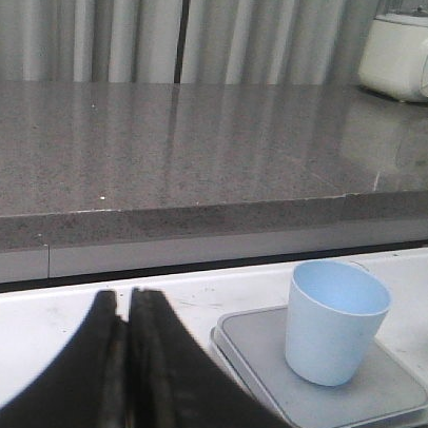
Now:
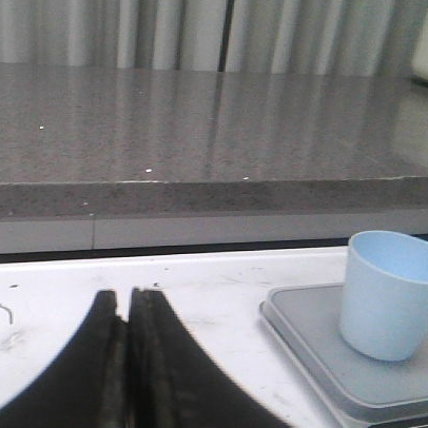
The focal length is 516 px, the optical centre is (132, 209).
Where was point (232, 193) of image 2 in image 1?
[184, 217]
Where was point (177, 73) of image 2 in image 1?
[134, 86]
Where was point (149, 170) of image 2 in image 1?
[103, 197]
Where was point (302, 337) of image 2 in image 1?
[249, 365]
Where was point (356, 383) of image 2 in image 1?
[299, 411]
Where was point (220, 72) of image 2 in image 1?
[176, 84]
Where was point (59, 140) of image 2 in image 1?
[12, 167]
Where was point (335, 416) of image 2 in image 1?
out of view
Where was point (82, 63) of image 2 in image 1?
[38, 78]
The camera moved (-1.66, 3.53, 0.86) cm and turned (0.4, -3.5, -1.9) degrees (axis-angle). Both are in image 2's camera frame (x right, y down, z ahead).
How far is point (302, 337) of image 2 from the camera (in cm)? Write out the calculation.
Match in image 1: (249, 365)
Lens distortion: small
With the camera's turn undone = (249, 365) rotated by (-0.4, 3.5, 1.9) degrees = (278, 376)
Parallax in y = 376 − 337 = 39 px
Pixels from centre = 376 − 209 = 167 px
Depth = (focal length × move down − pixels from centre × move ahead) / parallax = (516 × 3.53 − 167 × 0.86) / 39 = (1821.48 − 143.62) / 39 = 1677.86 / 39 = 43.0 cm
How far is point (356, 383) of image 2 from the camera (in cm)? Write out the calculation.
Match in image 1: (299, 411)
Lens distortion: small
With the camera's turn undone = (299, 411) rotated by (-0.4, 3.5, 1.9) degrees = (328, 426)
Parallax in y = 426 − 383 = 43 px
Pixels from centre = 426 − 209 = 217 px
Depth = (focal length × move down − pixels from centre × move ahead) / parallax = (516 × 3.53 − 217 × 0.86) / 43 = (1821.48 − 186.62) / 43 = 1634.86 / 43 = 38.0 cm
